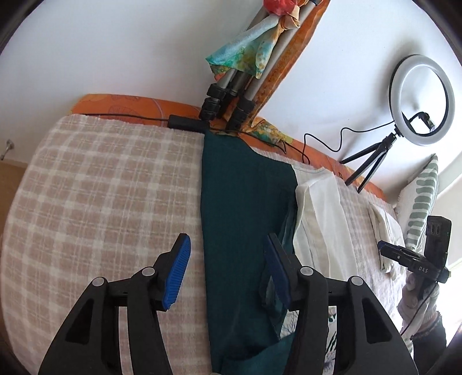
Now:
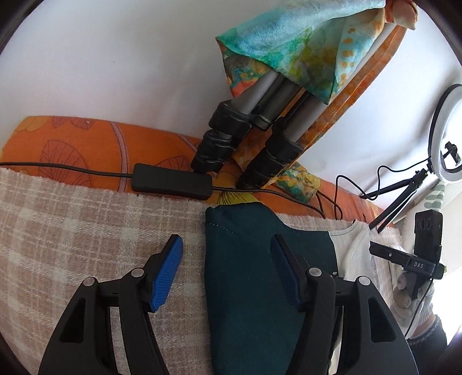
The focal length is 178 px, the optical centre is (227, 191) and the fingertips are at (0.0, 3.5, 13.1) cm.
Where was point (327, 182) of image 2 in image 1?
[297, 141]
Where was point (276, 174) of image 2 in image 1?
[246, 121]
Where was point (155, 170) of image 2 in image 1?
[180, 118]
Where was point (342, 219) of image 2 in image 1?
[310, 165]
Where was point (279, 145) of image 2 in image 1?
[243, 103]
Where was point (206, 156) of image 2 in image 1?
[206, 110]
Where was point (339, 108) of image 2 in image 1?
[276, 81]
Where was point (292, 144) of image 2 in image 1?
[249, 101]
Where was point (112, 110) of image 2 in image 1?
[153, 91]
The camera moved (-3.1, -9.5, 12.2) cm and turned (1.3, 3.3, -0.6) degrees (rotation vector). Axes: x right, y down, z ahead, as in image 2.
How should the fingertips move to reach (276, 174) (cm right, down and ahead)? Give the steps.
Match in image 1: (246, 121)
Lens distortion: too large to triangulate
Depth by eye ~ 15.8 cm
Right of the camera ~ 4.5 cm
Down from the camera ~ -1.6 cm
Offset = (right, down, depth) - fingertips = (4.5, -1.6, 15.8) - (0.0, 3.5, 13.1) = (4.5, -5.1, 2.7) cm
Between the fingers? no
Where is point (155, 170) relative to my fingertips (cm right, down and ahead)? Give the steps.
Match in image 1: (180, 118)
Lens distortion: too large to triangulate
Depth by eye ~ 13.7 cm
Right of the camera ~ -5.9 cm
Down from the camera ~ -1.7 cm
Offset = (right, down, depth) - fingertips = (-5.9, -1.7, 13.7) - (0.0, 3.5, 13.1) = (-5.9, -5.2, 0.6) cm
Between the fingers? no
